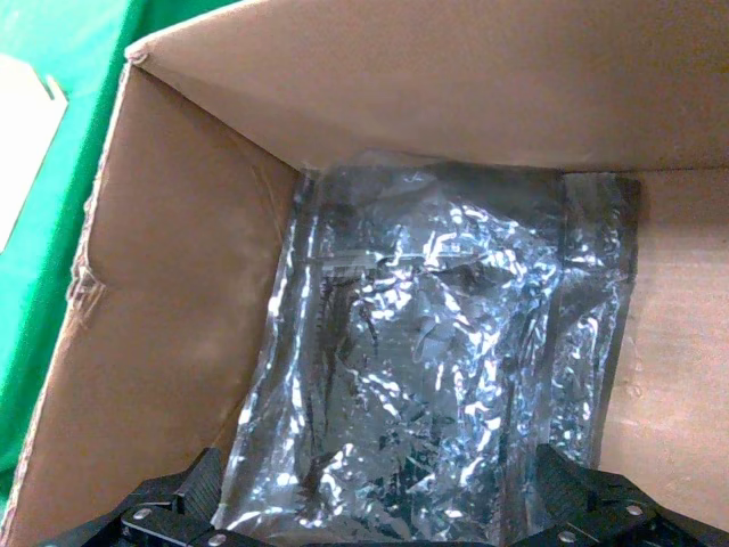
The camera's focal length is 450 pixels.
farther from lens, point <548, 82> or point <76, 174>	point <76, 174>
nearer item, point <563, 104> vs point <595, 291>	point <563, 104>
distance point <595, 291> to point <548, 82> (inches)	4.1
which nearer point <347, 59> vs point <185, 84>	point <347, 59>
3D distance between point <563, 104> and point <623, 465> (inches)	6.5
